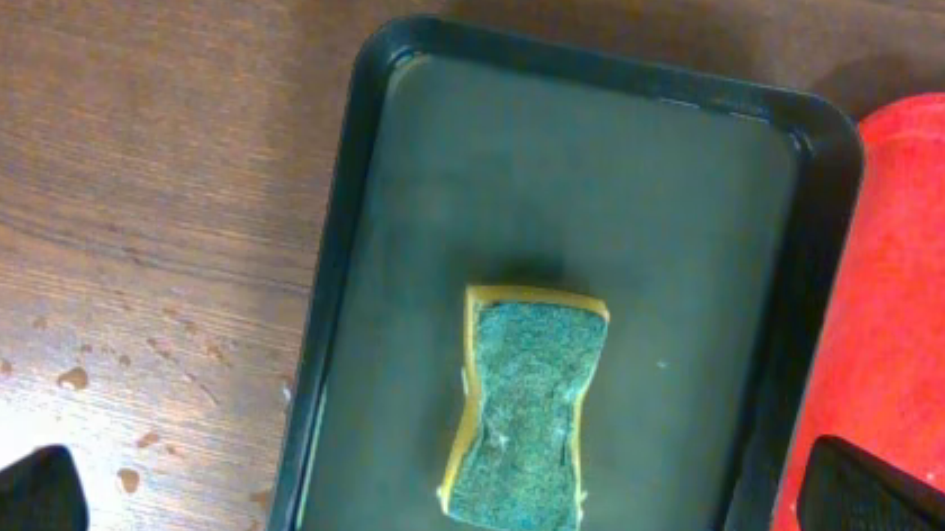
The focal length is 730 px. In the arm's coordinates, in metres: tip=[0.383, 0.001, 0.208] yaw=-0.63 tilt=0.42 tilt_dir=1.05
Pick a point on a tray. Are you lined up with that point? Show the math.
Tray: pixel (637, 185)
Spot straight below the gripper: (470, 291)
Error right in the picture ≈ 0.069 m
Error up in the picture ≈ 0.043 m
Picture right, in the arm's axes = (cos(yaw), sin(yaw)) = (cos(-0.63), sin(-0.63)) = (0.808, -0.589)
Picture up, in the arm's axes = (-sin(yaw), cos(yaw)) = (0.589, 0.808)
Move = error right · picture right + error up · picture up = 0.069 · (0.808, -0.589) + 0.043 · (0.589, 0.808) = (0.081, -0.006) m
Goal = tip + move = (0.383, 0.001) + (0.081, -0.006) = (0.464, -0.005) m
Length of the move = √(0.081² + (-0.006)²) = 0.081 m
Lined up (within 0.02 m)? 0.081 ≥ 0.02, so no
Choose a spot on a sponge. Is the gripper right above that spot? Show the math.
Sponge: pixel (507, 491)
Spot straight below the gripper: (470, 291)
Error right in the picture ≈ 0.015 m
Error up in the picture ≈ -0.078 m
Picture right, in the arm's axes = (cos(yaw), sin(yaw)) = (cos(-0.63), sin(-0.63)) = (0.808, -0.589)
Picture up, in the arm's axes = (-sin(yaw), cos(yaw)) = (0.589, 0.808)
Move = error right · picture right + error up · picture up = 0.015 · (0.808, -0.589) + (-0.078) · (0.589, 0.808) = (-0.034, -0.072) m
Goal = tip + move = (0.383, 0.001) + (-0.034, -0.072) = (0.349, -0.071) m
Length of the move = √((-0.034)² + (-0.072)²) = 0.080 m
Lined up (within 0.02 m)? 0.080 ≥ 0.02, so no
